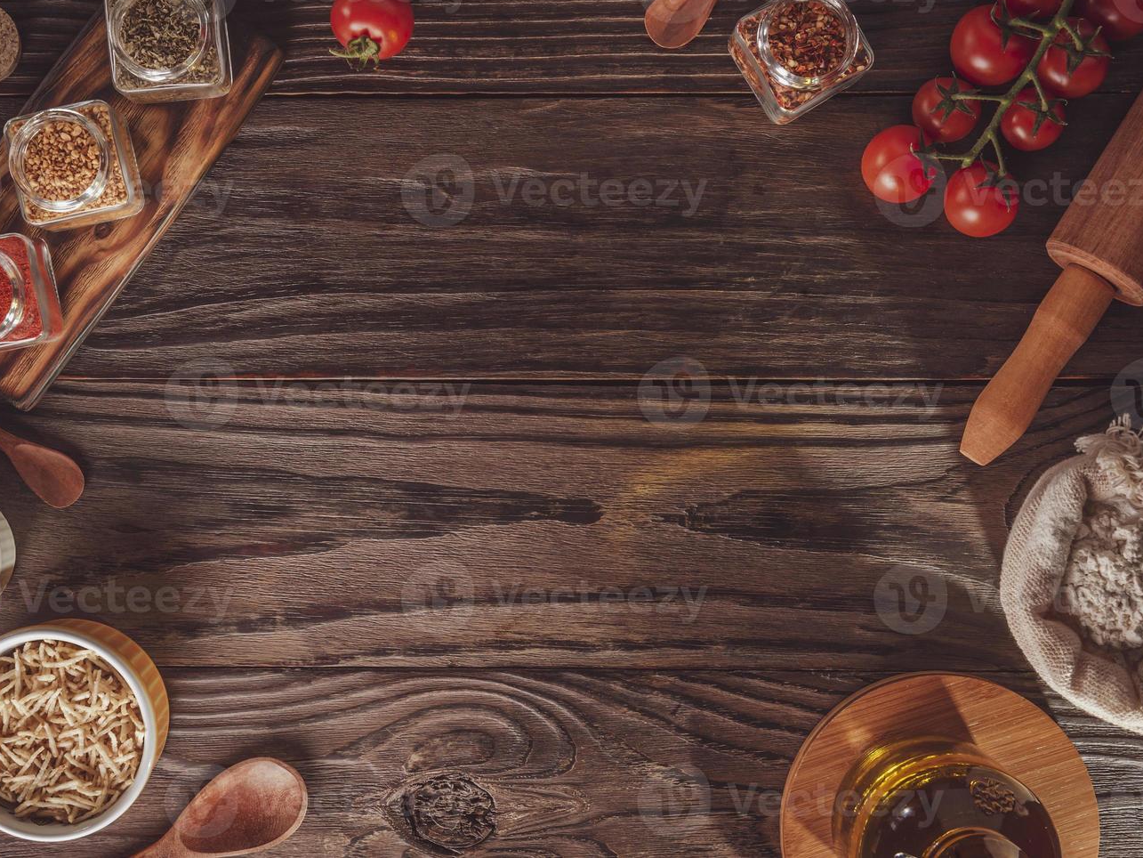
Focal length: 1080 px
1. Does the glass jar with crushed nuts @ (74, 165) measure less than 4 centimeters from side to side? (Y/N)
N.
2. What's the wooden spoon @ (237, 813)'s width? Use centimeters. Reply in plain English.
The breadth of the wooden spoon @ (237, 813) is about 4 centimeters.
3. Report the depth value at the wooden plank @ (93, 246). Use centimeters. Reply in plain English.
From where the picture was taken, the wooden plank @ (93, 246) is about 48 centimeters away.
